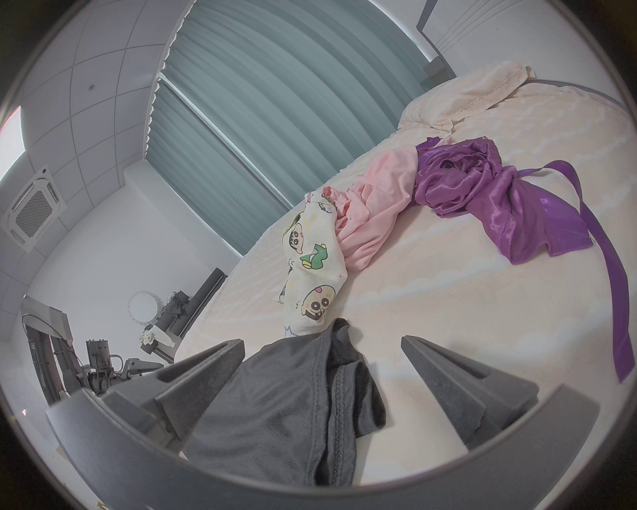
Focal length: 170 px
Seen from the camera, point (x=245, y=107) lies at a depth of 1.20m.
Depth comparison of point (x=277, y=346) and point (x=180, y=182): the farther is point (x=180, y=182).
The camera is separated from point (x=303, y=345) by 0.18m.
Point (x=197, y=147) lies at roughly 1.60m from the camera.
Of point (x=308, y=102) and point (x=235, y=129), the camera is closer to point (x=308, y=102).
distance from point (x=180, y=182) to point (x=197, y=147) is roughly 0.82m
